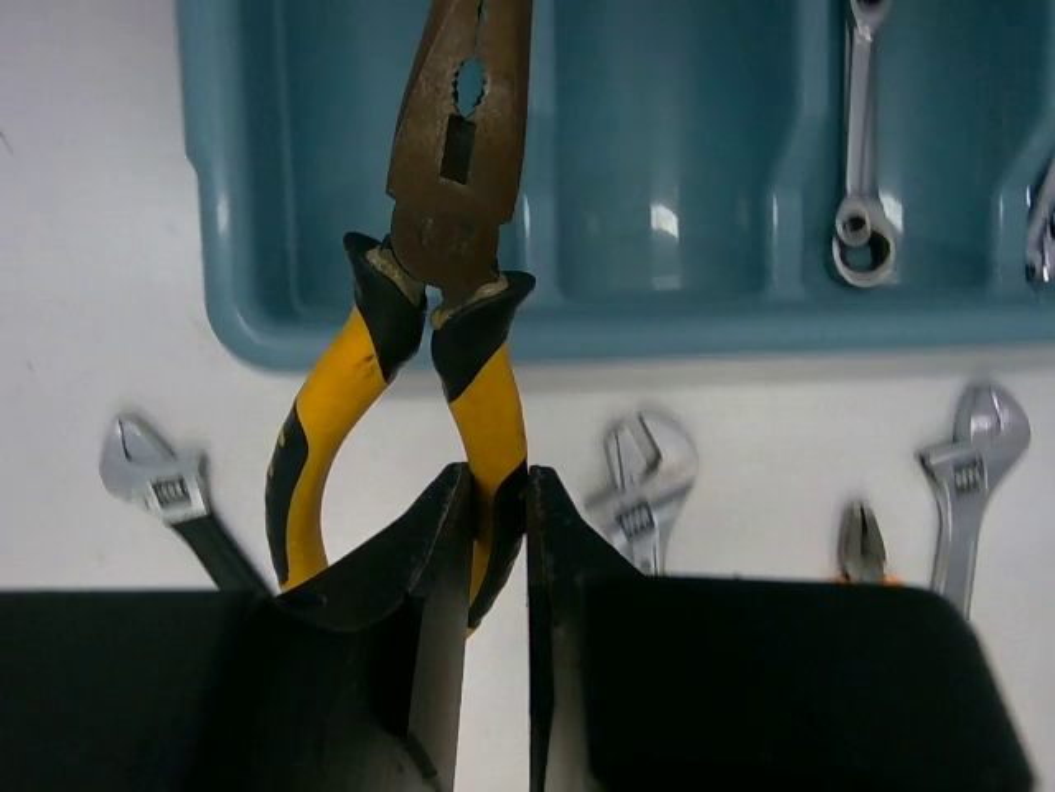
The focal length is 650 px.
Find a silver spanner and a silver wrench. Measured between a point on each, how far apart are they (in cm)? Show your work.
Silver spanner: at (965, 469), depth ≈ 37.6 cm
Silver wrench: at (862, 223), depth ≈ 35.2 cm
Gap in the image plane ≈ 15.6 cm
Depth gap = 37.6 - 35.2 = 2.4 cm
Total distance = sqrt(gap in the image plane^2 + depth gap^2) = sqrt(15.6^2 + 2.4^2) = 15.8 cm
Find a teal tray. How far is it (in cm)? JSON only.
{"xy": [671, 226], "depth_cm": 34.3}
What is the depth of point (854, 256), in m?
0.357
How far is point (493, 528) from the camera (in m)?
0.137
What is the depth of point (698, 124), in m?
0.334
